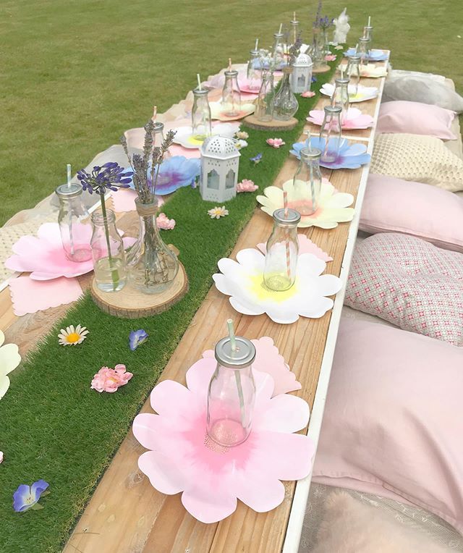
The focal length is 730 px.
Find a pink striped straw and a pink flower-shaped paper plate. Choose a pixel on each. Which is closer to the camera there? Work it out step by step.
Pink striped straw: pixel (286, 235), depth ≈ 139.6 cm
Pink flower-shaped paper plate: pixel (215, 462), depth ≈ 111.4 cm
Compare the depths: 111.4 < 139.6
Closer to the camera: pink flower-shaped paper plate
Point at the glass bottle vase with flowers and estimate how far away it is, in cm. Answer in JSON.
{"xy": [150, 241], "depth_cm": 133.0}
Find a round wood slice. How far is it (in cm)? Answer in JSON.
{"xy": [139, 300], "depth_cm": 135.7}
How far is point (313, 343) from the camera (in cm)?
132.2
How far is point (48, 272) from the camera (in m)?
1.45
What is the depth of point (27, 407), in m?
1.19
